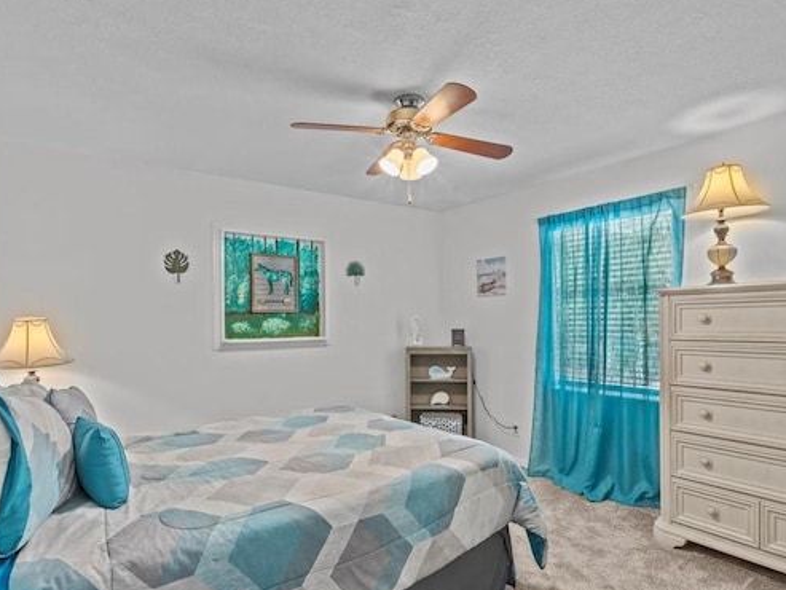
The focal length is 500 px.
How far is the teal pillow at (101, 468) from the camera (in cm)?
170.2
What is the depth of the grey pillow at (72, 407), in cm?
205.9
